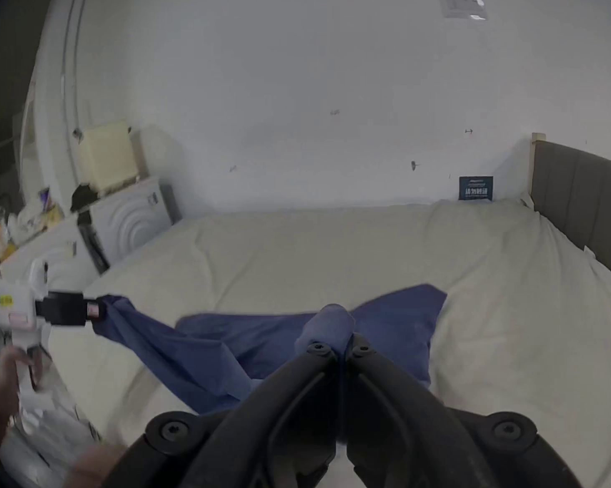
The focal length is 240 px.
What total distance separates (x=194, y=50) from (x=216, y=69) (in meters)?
0.261

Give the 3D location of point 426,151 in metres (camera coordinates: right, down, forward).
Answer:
(0.542, -0.421, 0.923)

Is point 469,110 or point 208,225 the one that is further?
point 208,225

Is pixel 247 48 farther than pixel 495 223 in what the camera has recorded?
Yes

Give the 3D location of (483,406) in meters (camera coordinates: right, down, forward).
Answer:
(0.256, 0.256, 0.231)

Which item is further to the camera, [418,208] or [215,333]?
[418,208]

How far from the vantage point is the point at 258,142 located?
3.919 ft

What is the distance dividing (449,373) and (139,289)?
0.965 metres

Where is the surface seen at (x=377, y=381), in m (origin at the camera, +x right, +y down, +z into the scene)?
(0.023, 0.048, 0.070)

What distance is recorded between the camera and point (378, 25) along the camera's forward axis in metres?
0.712

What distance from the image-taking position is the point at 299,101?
101.6 cm

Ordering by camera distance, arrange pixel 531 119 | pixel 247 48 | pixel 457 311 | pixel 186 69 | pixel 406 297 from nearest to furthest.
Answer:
pixel 457 311, pixel 406 297, pixel 531 119, pixel 247 48, pixel 186 69

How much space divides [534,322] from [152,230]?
1.857 meters

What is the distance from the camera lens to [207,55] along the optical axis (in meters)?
1.029

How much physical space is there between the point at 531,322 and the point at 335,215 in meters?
0.829

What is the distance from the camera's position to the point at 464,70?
67.3 cm

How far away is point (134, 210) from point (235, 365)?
4.649 feet

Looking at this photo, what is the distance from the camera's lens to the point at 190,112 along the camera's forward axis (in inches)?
49.23

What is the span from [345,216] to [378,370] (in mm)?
934

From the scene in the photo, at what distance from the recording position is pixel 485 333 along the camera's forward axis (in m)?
0.335

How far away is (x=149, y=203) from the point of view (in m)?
1.370

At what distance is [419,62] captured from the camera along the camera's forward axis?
0.739 metres

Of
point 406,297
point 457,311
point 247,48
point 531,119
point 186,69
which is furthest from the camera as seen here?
point 186,69
